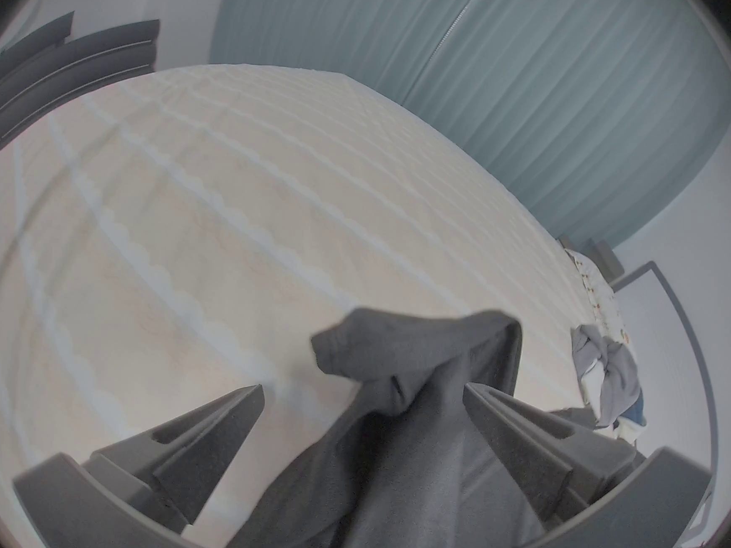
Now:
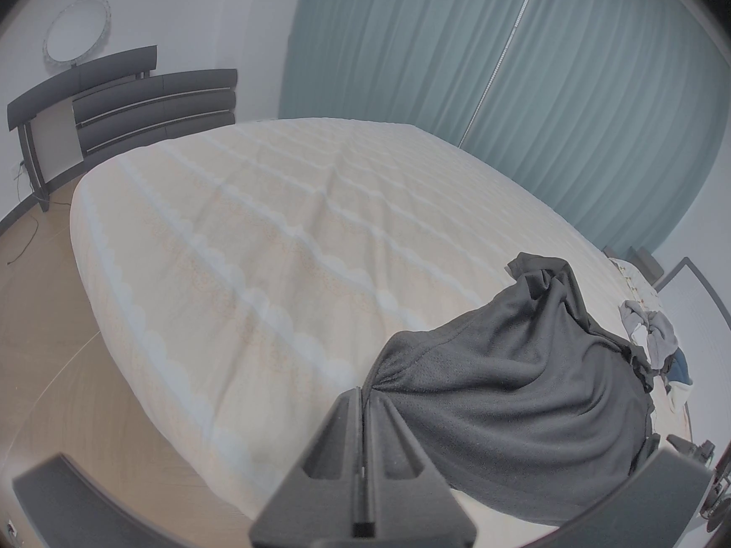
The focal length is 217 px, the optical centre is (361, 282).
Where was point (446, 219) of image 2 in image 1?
[204, 222]
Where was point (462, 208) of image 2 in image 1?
[284, 188]
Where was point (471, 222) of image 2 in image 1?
[279, 218]
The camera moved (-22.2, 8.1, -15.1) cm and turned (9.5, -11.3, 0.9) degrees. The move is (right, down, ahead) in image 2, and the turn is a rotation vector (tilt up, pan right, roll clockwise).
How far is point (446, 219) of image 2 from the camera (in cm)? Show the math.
Match in image 1: (204, 222)
Lens distortion: too large to triangulate
Depth: about 31.9 cm
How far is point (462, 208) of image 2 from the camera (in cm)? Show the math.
Match in image 1: (284, 188)
Lens distortion: too large to triangulate
Depth: about 36.9 cm
